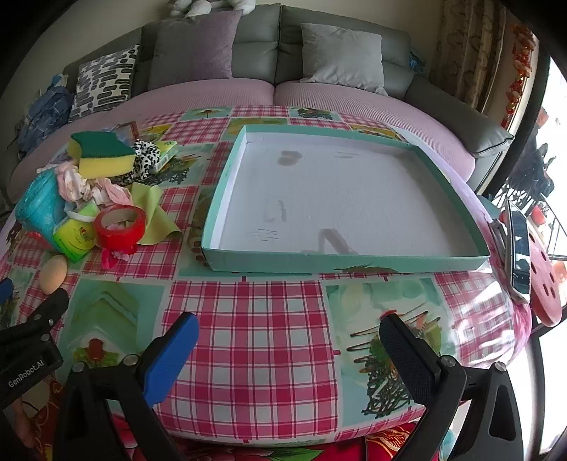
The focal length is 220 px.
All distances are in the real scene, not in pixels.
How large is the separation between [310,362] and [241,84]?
0.882 meters

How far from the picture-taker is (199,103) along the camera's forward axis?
0.471m

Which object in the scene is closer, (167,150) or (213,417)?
(213,417)

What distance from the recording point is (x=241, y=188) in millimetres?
234

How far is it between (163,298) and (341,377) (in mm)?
145

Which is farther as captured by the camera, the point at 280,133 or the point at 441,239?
the point at 280,133

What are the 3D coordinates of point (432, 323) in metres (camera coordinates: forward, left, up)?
(0.151, -0.126, -0.063)

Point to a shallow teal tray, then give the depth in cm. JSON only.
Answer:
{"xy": [390, 261], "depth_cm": 15.9}

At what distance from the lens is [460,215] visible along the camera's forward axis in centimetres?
21.6

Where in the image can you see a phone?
(519,255)

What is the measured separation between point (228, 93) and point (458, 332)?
2.507 ft

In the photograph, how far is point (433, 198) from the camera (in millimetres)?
251

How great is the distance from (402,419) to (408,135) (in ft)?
1.812

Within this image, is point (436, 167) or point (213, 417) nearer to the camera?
point (213, 417)

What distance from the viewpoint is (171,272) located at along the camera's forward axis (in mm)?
168

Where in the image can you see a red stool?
[546, 284]

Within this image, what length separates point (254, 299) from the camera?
0.523 feet

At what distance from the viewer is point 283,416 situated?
0.354 ft

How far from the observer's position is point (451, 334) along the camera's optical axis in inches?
5.64

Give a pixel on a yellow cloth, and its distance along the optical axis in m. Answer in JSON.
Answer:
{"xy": [152, 213], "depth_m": 0.192}

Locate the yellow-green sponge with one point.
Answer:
(103, 160)

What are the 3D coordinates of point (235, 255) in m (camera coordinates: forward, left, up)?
(0.151, 0.037, -0.004)
